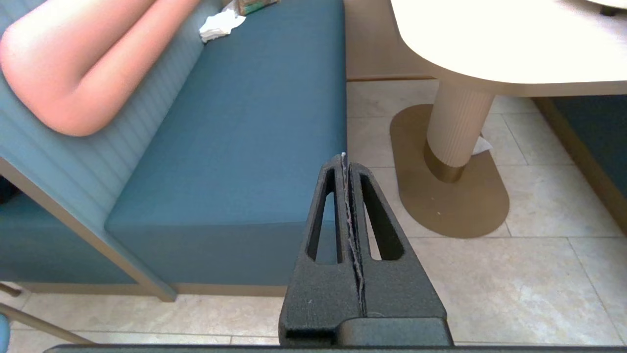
measured depth of the point at (579, 216): 1078 mm
nearer item, the point at (451, 259) vs the point at (482, 66): The point at (482, 66)
the point at (351, 88) depth value: 1655 mm
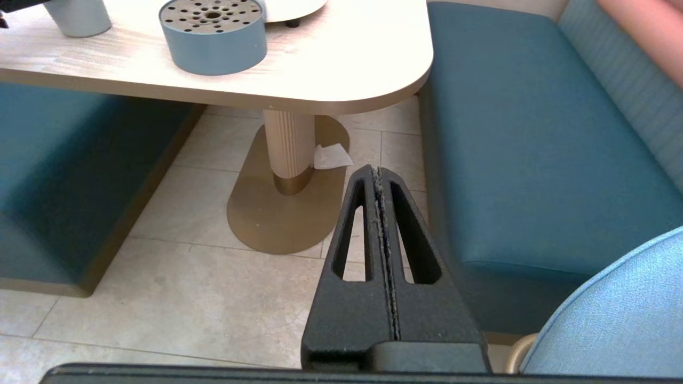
measured depth of the point at (661, 77): 826 mm
nearer item, the point at (242, 184) vs the point at (189, 245): The point at (189, 245)
the point at (615, 177) depth value: 733 mm
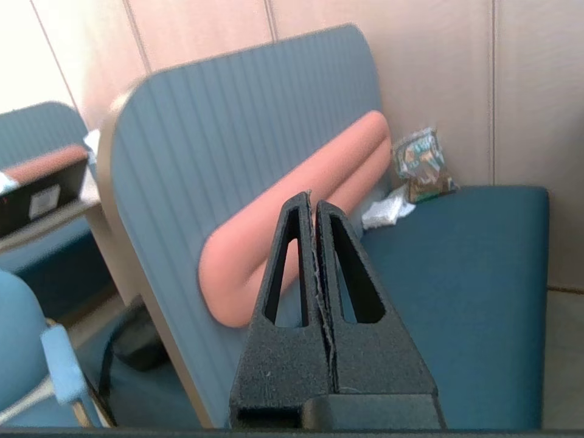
measured depth of the point at (354, 202): 1150 mm
nearer item, the point at (181, 391) vs the point at (577, 215): The point at (181, 391)
the point at (378, 19) depth value: 1372 mm
